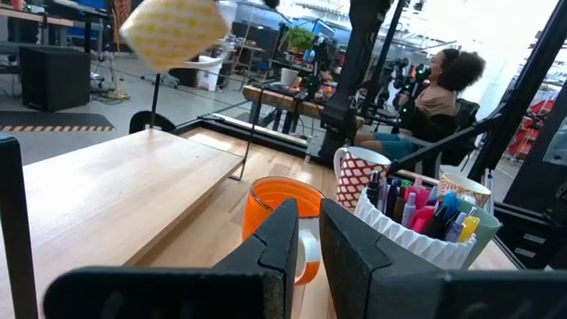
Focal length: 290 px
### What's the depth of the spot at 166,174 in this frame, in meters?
Approximately 0.410 m.

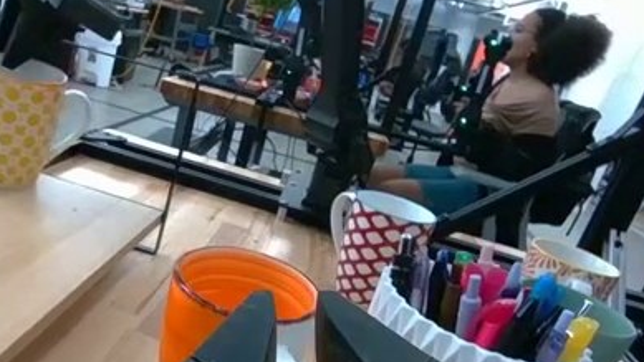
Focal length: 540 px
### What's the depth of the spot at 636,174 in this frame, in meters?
Approximately 0.706 m.

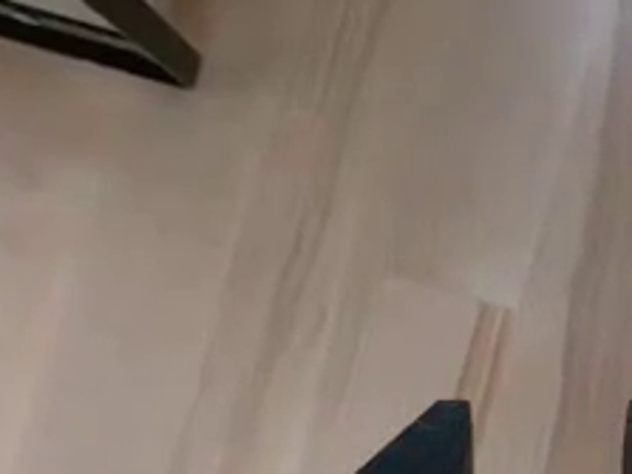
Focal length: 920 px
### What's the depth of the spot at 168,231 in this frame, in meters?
Approximately 0.294 m.

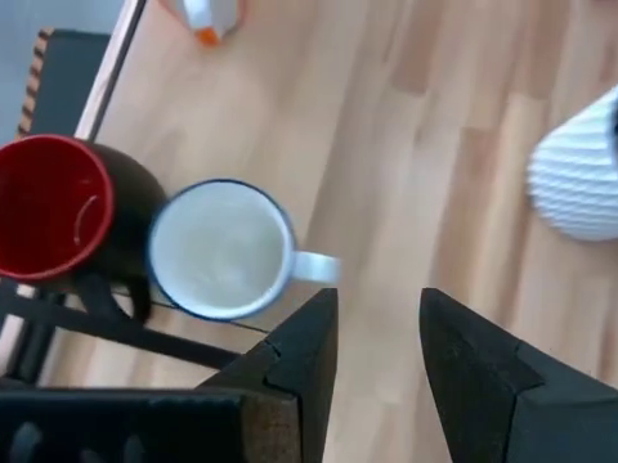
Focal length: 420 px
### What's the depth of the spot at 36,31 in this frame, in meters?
Approximately 1.376 m.

